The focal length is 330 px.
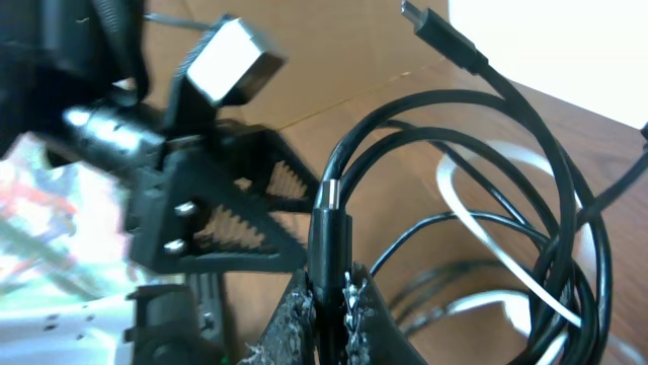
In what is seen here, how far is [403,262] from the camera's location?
48.5cm

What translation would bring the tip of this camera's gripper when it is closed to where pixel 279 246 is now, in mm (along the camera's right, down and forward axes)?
(-19, -4, 62)

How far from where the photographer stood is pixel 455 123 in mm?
690

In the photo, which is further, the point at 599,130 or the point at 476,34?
the point at 476,34

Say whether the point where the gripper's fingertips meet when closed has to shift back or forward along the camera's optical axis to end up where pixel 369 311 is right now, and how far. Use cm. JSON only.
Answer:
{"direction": "back", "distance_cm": 2.8}

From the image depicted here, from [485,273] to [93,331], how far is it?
0.455m

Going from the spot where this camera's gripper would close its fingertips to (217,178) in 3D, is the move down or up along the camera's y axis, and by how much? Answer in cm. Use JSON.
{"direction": "up", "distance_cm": 3.6}

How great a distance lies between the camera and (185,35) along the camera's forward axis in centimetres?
70.1

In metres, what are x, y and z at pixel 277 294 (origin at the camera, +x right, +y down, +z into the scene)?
(-0.067, 0.175, 0.507)

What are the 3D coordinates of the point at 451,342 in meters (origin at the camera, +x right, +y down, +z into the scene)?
(0.154, 0.191, 0.387)

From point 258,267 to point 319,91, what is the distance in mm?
756

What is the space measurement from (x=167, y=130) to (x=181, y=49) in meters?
0.635

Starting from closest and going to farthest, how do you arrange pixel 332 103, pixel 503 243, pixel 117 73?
pixel 117 73 < pixel 503 243 < pixel 332 103

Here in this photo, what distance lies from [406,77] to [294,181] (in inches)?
29.82

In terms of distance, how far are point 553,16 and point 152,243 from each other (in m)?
0.743

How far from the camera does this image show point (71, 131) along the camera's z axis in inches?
7.60

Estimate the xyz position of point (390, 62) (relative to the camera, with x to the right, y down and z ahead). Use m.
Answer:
(0.184, -0.316, 0.873)

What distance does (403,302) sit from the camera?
1.441 feet

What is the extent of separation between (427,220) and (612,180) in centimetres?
27.1

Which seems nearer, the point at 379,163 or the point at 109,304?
the point at 109,304

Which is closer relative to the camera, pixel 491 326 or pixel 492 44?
pixel 491 326

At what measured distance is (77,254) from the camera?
93.8cm

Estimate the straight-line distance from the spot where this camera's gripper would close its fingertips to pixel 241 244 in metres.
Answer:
0.076

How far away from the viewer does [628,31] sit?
1.626ft

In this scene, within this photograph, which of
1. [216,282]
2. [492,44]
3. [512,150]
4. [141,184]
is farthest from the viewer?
[492,44]

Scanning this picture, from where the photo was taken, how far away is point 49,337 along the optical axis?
0.295 meters

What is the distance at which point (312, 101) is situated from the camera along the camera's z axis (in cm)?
87.3
